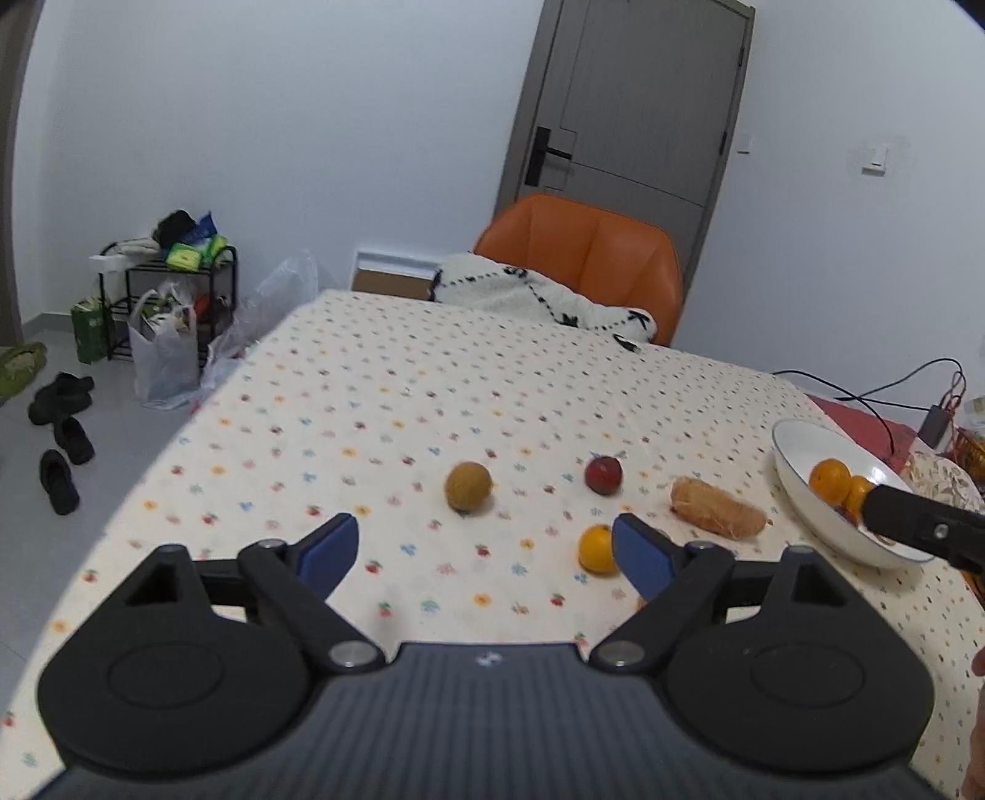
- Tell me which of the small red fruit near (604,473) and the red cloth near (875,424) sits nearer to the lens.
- Going with the small red fruit.
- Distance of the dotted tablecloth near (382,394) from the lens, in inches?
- Around 14 inches.
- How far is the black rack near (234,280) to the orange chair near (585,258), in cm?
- I get 143 centimetres.
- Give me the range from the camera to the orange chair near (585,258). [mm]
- Maybe 1014 millimetres.
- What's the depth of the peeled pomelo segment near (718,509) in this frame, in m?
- Close to 0.26 metres.
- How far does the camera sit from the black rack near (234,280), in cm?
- The black rack near (234,280) sits about 163 centimetres away.
